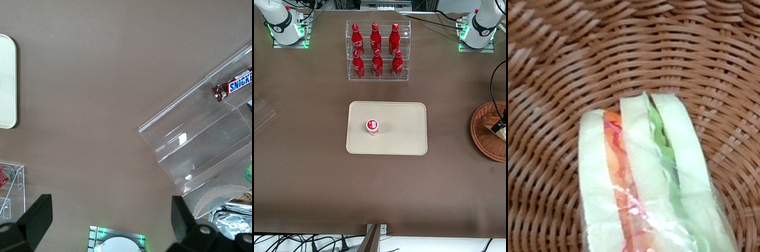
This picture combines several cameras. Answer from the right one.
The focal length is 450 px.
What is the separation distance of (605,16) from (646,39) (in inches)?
0.90

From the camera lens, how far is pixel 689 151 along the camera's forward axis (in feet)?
0.543

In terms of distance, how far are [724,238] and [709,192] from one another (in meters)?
0.018

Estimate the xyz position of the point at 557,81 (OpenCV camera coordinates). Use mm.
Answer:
(-38, -22, 241)

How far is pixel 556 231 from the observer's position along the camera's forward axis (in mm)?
237

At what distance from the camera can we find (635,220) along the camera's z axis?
0.480 feet

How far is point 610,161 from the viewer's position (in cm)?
16.3

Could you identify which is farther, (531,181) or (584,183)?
(531,181)

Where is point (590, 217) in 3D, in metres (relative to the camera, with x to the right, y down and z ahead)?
(-0.014, 0.031, 0.153)

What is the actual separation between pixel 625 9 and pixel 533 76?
0.059m

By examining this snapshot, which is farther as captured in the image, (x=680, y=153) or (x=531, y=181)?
(x=531, y=181)

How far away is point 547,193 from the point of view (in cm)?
23.9

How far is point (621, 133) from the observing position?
16.9cm

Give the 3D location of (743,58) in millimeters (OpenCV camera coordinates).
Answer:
(55, -34, 222)

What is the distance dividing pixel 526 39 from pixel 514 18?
0.045 ft

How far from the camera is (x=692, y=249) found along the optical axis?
0.460 feet

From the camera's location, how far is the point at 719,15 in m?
0.226

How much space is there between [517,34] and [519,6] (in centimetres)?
1.5

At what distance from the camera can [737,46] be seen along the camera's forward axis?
22.2 centimetres

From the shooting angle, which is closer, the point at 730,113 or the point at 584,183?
the point at 584,183

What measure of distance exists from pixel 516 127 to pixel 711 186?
0.402 ft
